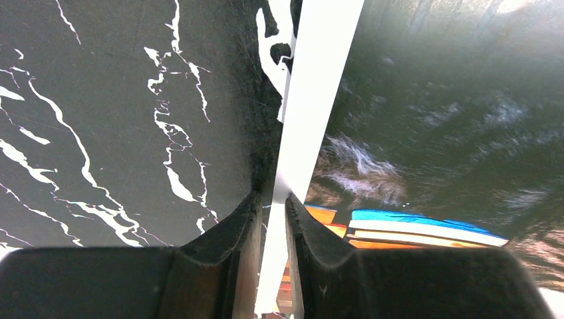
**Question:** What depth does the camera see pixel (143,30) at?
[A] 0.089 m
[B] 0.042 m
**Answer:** [A] 0.089 m

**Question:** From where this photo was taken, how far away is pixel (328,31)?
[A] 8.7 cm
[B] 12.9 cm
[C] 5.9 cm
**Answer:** [A] 8.7 cm

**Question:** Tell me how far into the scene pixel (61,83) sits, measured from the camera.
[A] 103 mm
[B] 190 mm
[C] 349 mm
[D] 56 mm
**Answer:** [A] 103 mm

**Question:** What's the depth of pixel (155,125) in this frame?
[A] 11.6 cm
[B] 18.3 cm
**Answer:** [A] 11.6 cm

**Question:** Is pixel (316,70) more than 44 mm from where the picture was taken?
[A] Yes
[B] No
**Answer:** [A] Yes

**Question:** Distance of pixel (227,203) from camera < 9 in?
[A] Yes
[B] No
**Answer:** [A] Yes

